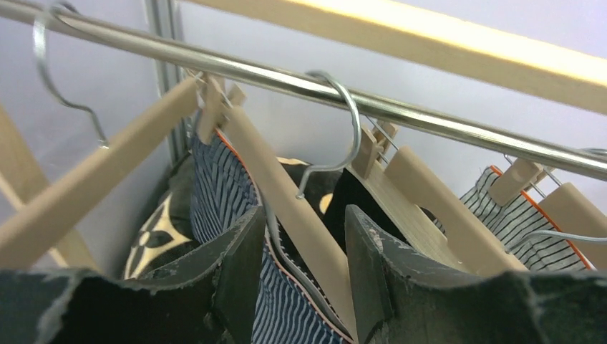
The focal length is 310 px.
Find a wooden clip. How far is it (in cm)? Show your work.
Pixel: (521, 173)
Opposite edges: (505, 171), (523, 189)
Span in pixels = √((523 - 505)² + (189 - 171)²) = 25 px
True span ≈ 2.1 cm
Depth = focal length × true span / span in pixels = 310 × 2.1 / 25 = 26.0 cm
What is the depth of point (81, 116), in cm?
38.4
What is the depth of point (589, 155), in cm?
13.3
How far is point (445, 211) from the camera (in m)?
0.203
